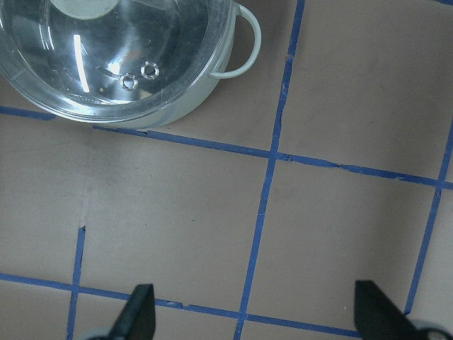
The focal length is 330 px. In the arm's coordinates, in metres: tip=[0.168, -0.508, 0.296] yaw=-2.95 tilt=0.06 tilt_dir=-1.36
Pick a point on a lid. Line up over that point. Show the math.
Lid: pixel (92, 60)
Where the gripper would land: (237, 199)
Error right in the picture ≈ -0.160 m
Error up in the picture ≈ 0.171 m
Picture right, in the arm's axes = (cos(yaw), sin(yaw)) = (cos(-2.95), sin(-2.95)) = (-0.982, -0.190)
Picture up, in the arm's axes = (-sin(yaw), cos(yaw)) = (0.190, -0.982)
Move = error right * picture right + error up * picture up = -0.160 * (-0.982, -0.190) + 0.171 * (0.190, -0.982) = (0.190, -0.138) m
Target = tip + move = (0.168, -0.508) + (0.190, -0.138) = (0.358, -0.646) m
Length of the move = sqrt(0.190^2 + (-0.138)^2) = 0.235 m
Lined up before the move (within 0.02 m)? 0.235 >= 0.02, so no
